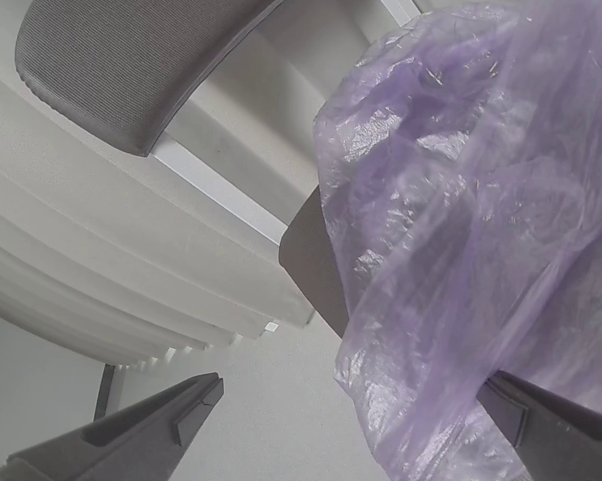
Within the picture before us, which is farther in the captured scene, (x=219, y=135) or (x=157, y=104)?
(x=219, y=135)

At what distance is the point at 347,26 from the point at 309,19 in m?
0.063

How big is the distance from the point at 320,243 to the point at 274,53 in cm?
23.9

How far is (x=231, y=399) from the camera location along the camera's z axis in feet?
2.898

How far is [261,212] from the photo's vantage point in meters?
0.311

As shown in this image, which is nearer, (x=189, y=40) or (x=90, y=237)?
(x=189, y=40)

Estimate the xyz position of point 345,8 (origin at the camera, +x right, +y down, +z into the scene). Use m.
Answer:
(0.050, -0.322, 0.308)

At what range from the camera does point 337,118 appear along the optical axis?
19.7 cm

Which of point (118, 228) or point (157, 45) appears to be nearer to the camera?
point (157, 45)

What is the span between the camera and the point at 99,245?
568 mm

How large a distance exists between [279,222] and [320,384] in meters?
0.540

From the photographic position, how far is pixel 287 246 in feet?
0.957

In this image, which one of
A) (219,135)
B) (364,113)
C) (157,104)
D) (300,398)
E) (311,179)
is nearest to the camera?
(364,113)

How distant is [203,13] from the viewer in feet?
0.649

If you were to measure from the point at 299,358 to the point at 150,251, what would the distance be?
1.638ft

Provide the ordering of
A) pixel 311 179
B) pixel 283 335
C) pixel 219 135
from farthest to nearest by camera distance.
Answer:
1. pixel 283 335
2. pixel 311 179
3. pixel 219 135

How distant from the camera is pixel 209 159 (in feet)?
1.331

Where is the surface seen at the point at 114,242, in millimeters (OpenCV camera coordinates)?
(-371, 3, 500)

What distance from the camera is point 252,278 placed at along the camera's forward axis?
661mm

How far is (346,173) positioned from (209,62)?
17.4cm

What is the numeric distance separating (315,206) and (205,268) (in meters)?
0.399

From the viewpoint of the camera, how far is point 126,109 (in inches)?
7.97

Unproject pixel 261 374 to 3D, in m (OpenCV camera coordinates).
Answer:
(-0.134, 0.431, 0.840)
